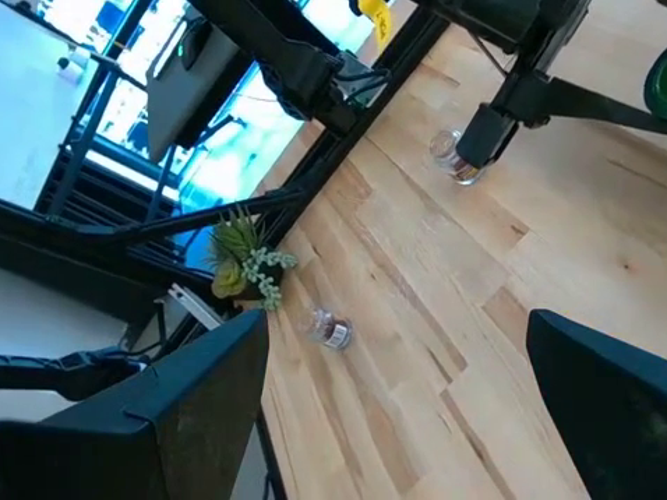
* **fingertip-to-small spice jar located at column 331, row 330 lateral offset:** Left 4.3 cm.
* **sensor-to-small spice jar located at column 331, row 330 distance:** 53.5 cm.
